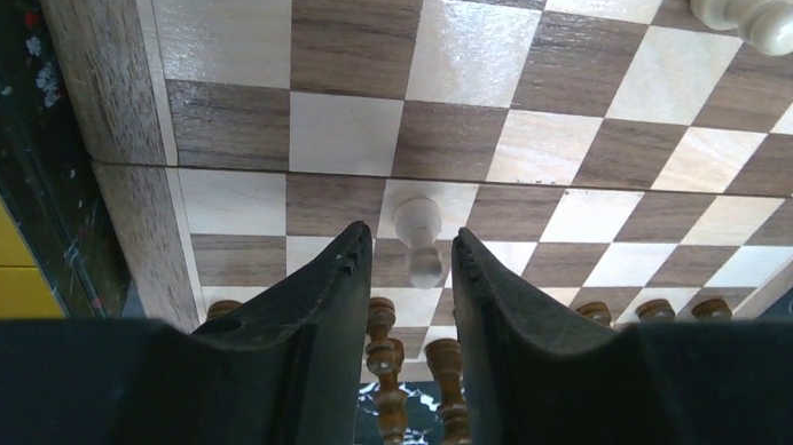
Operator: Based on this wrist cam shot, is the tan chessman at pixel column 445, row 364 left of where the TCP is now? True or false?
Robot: False
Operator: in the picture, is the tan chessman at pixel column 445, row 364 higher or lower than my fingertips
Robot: Lower
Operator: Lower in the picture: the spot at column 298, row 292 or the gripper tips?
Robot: The spot at column 298, row 292
